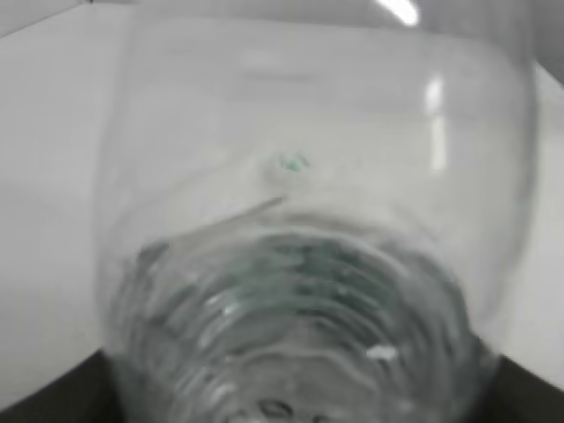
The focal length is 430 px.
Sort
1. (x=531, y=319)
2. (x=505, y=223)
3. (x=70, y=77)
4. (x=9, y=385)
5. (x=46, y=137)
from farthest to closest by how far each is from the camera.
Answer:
1. (x=70, y=77)
2. (x=46, y=137)
3. (x=505, y=223)
4. (x=531, y=319)
5. (x=9, y=385)

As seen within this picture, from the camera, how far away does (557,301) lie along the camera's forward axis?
213mm

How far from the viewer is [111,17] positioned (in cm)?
65.0

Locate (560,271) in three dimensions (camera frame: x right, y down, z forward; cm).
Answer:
(14.7, 3.9, 23.1)

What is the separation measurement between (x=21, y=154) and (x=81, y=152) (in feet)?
0.129

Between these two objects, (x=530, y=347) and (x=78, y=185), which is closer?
(x=530, y=347)

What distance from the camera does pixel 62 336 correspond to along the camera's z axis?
0.604 feet

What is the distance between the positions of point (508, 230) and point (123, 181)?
0.242 meters

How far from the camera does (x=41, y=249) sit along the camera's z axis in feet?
0.746

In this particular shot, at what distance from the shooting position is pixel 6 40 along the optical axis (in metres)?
0.527

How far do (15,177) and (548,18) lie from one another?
0.672 meters

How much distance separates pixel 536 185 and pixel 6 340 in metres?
0.323

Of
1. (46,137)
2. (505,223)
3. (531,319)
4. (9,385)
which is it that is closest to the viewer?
(9,385)

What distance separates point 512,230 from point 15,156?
33.1 centimetres

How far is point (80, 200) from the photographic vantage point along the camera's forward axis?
266 millimetres

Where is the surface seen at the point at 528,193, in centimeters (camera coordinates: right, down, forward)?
(16.7, -0.2, 29.6)

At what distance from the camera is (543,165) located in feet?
1.074

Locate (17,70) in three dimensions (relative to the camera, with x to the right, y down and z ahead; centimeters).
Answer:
(-27.1, -13.0, 44.7)

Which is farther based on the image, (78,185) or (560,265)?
(78,185)

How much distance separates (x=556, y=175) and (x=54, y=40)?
55.6 cm

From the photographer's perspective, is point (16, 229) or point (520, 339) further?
point (16, 229)

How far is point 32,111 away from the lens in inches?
14.47

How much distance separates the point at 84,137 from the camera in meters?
0.333
